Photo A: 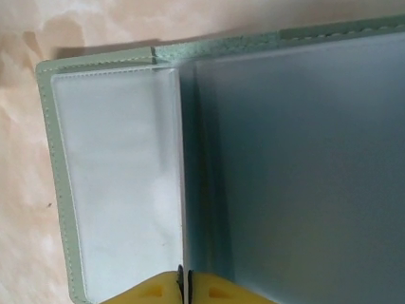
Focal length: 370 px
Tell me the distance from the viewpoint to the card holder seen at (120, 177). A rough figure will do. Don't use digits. Fourteen centimetres.
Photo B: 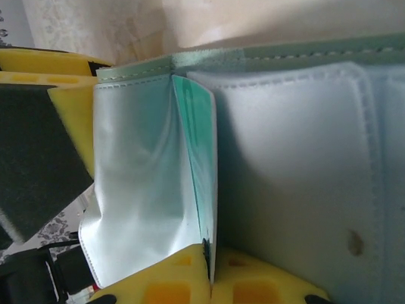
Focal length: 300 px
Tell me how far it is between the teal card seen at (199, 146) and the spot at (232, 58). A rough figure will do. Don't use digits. Three centimetres.
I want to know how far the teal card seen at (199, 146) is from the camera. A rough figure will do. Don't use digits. Nine centimetres.
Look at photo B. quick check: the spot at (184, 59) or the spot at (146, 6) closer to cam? The spot at (184, 59).
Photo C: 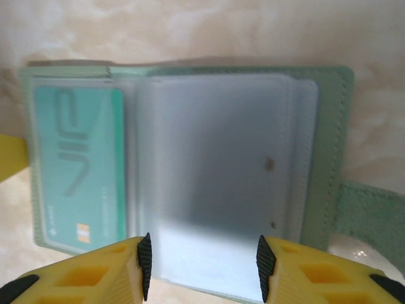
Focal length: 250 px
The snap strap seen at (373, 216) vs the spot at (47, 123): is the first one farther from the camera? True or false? False.
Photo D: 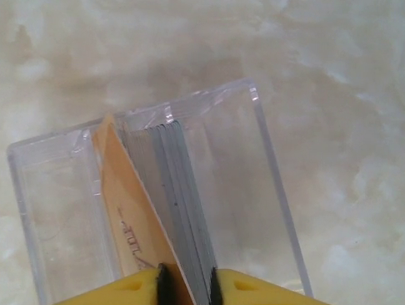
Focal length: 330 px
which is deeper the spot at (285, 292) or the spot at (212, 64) The spot at (212, 64).
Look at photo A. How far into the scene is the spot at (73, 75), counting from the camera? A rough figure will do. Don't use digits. Fourteen centimetres.
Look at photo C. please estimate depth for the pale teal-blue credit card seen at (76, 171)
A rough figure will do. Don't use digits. Thirteen centimetres.
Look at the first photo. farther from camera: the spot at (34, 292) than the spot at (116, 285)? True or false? True.
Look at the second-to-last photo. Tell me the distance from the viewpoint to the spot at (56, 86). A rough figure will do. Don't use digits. Thirteen centimetres.
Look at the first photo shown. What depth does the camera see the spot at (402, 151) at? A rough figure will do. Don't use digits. Eight centimetres.
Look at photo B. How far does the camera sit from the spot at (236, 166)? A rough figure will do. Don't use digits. Eight centimetres.
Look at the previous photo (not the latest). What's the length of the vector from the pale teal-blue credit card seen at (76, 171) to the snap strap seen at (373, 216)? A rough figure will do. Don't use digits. Fourteen centimetres.
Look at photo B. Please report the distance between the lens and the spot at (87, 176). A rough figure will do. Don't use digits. Eleven centimetres.
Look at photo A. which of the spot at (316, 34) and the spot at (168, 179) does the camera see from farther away The spot at (168, 179).
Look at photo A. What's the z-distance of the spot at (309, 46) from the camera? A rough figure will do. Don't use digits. Nine centimetres.
